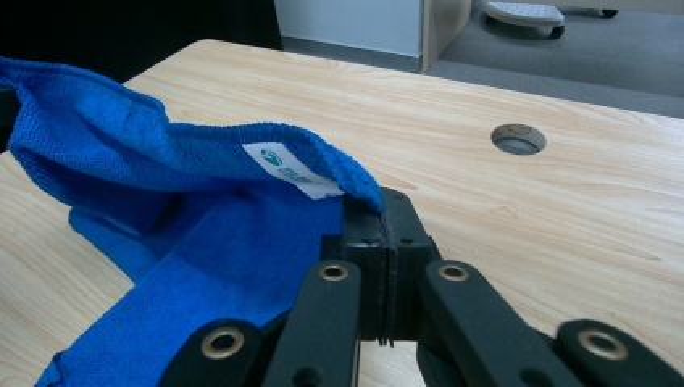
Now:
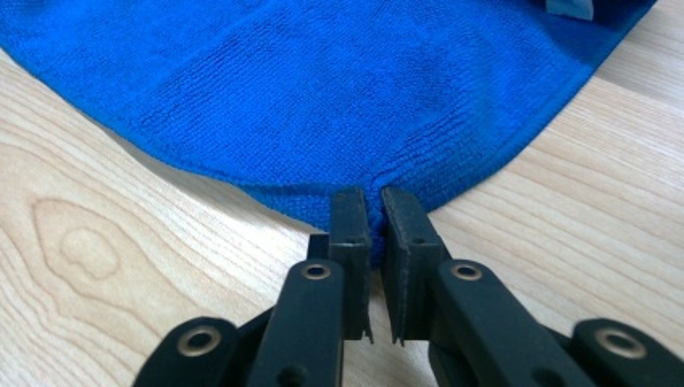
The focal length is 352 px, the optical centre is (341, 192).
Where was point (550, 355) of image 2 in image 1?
on the gripper
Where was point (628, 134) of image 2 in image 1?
hidden
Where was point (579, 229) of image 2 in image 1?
out of view
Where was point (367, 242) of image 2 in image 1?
on the gripper
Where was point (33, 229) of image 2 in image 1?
out of view
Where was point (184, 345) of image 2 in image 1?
on the gripper
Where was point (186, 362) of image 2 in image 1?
on the gripper
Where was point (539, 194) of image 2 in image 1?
out of view
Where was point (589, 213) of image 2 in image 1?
out of view
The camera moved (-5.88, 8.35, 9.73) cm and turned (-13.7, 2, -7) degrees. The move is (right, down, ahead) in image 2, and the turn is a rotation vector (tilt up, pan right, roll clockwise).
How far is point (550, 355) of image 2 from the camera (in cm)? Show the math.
Same point in image 1: it moves with the camera, so can't triangulate
Depth ≈ 4.8 cm
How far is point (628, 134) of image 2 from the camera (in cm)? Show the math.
Same point in image 1: hidden, so can't triangulate
Depth ≈ 13.4 cm
